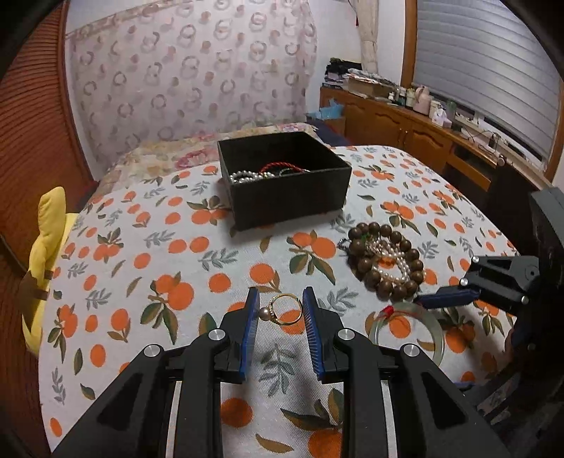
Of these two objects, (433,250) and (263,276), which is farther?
(433,250)

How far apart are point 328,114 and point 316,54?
0.753 meters

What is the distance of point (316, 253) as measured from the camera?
0.677 ft

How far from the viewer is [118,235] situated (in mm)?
217

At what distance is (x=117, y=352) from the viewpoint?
0.122 m

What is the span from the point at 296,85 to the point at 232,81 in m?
0.636

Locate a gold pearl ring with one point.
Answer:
[283,310]

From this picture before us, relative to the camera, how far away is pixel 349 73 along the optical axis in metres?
1.441

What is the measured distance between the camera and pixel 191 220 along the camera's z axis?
9.29 inches

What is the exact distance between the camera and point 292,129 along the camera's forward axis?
4.326ft

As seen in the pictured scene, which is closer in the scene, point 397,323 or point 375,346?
point 375,346

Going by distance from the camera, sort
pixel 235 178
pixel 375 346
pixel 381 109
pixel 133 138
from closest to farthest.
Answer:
pixel 375 346, pixel 235 178, pixel 381 109, pixel 133 138

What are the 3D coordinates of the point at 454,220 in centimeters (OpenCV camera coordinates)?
(26.8, -3.1, 25.7)

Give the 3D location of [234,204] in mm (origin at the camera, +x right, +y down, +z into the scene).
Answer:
(-44, -33, 198)

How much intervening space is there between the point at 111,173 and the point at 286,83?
5.726ft

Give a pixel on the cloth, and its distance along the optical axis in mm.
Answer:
(148, 254), 198 mm

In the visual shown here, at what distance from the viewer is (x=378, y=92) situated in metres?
1.364

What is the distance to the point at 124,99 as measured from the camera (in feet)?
4.012

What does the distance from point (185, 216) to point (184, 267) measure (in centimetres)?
7.9

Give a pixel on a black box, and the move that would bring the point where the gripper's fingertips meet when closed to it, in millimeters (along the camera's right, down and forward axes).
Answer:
[285,179], offset (4, -91, 68)
